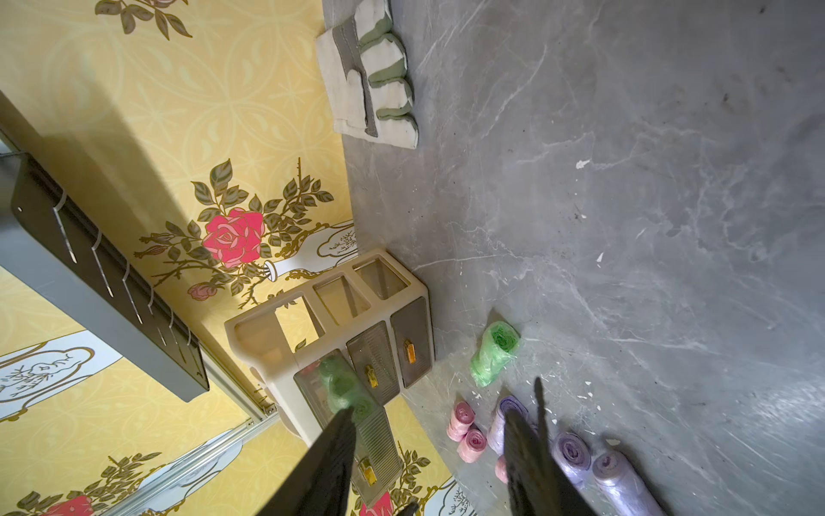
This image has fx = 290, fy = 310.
In the wrist camera's image, what's the vertical gap between the lilac roll at x=620, y=482 and the gripper's pointing direction (centimetres)? Answer in JSON. Use signs: + is up. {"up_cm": -19}
Please report the left/right offset of the lilac roll at x=620, y=482 from the gripper. Measure in centimetres. Answer in JSON. Positive means left. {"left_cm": -17}
Distance of the green roll at x=499, y=339 from the gripper fingertips (centimetres)? Answer in JSON. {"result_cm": 26}
What is the projected distance from the fingertips to the lilac roll at x=620, y=482 along the approach direction (centimetres)? Answer in JSON. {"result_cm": 9}
